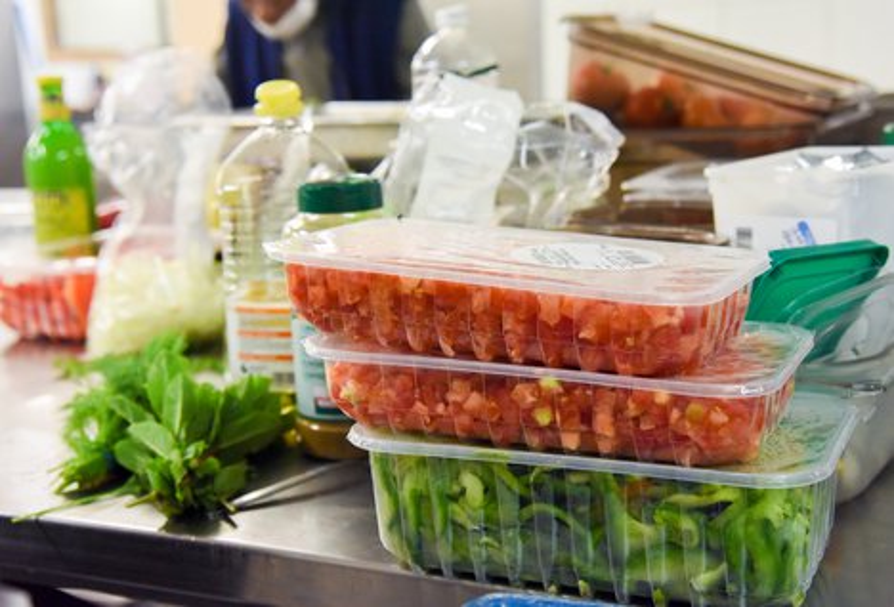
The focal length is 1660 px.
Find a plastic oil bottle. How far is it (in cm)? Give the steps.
Location: (262, 222)
Opposite edges: (251, 371), (277, 81)
Size in pixels = sqrt((277 - 251)^2 + (371 - 81)^2) = 291 px
Real size: about 23.3 cm
Depth = focal length * real size / size in pixels = 1660 * 23.3 / 291 = 132.9 cm
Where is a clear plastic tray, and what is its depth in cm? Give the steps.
Location: (577, 401)
Opposite edges: (333, 394), (784, 405)
Size in pixels = sqrt((784 - 333)^2 + (405 - 394)^2) = 451 px
Real size: about 25.9 cm
Depth = focal length * real size / size in pixels = 1660 * 25.9 / 451 = 95.3 cm
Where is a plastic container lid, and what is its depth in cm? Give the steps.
Location: (772, 468)
Opposite edges: (352, 441), (845, 445)
Size in pixels = sqrt((845 - 352)^2 + (445 - 441)^2) = 493 px
Real size: about 28.6 cm
Depth = focal length * real size / size in pixels = 1660 * 28.6 / 493 = 96.3 cm
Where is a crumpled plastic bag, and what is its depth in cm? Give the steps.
Location: (159, 201)
Opposite edges: (140, 346), (167, 48)
Size in pixels = sqrt((167 - 140)^2 + (346 - 48)^2) = 299 px
Real size: about 29.2 cm
Depth = focal length * real size / size in pixels = 1660 * 29.2 / 299 = 162.1 cm
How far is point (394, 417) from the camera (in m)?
0.997
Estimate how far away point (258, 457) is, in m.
1.257
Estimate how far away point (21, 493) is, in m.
1.209
